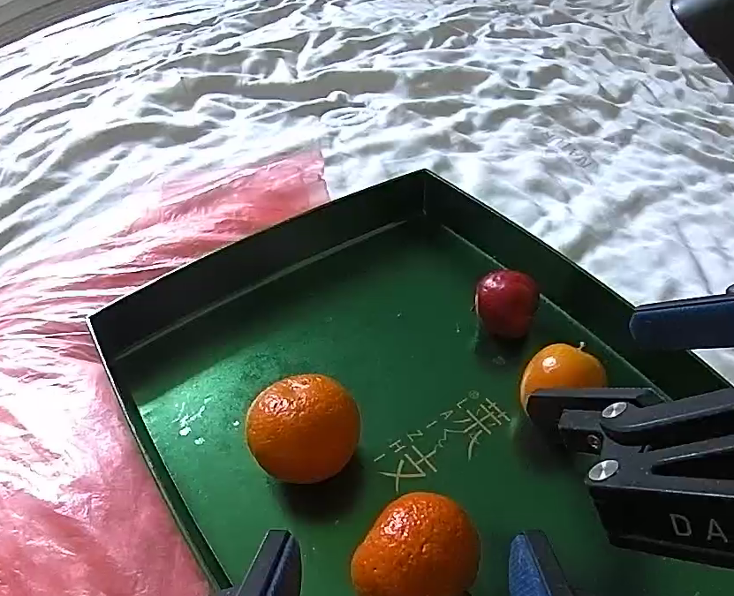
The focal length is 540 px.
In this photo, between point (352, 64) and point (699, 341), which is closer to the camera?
point (699, 341)

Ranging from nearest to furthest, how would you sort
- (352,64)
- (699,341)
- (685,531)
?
(685,531)
(699,341)
(352,64)

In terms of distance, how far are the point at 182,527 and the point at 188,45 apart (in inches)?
27.36

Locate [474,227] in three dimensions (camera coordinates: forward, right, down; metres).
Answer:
(0.317, 0.063, -0.043)

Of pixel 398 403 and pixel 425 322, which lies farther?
pixel 425 322

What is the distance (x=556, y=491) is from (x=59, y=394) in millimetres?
240

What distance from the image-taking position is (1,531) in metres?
0.175

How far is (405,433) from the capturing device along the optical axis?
0.743 ft

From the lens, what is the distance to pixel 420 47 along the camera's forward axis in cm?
60.0

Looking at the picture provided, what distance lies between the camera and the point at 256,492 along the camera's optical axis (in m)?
0.207

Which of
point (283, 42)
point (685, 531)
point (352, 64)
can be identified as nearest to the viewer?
point (685, 531)

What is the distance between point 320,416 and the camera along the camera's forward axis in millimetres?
195

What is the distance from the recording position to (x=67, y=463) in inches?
8.05

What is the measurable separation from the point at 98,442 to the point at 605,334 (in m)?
0.252

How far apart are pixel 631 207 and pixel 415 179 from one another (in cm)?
15.4

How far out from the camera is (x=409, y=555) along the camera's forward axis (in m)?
0.149

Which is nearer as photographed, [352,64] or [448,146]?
[448,146]

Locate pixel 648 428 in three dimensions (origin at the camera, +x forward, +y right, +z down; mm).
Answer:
(111, 65, 28)

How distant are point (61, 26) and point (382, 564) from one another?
127.9 centimetres

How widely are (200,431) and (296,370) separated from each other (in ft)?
0.177

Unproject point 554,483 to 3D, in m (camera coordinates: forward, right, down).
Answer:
(0.204, 0.077, 0.075)

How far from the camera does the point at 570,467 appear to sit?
0.209 metres

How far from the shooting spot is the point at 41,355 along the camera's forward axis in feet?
0.858
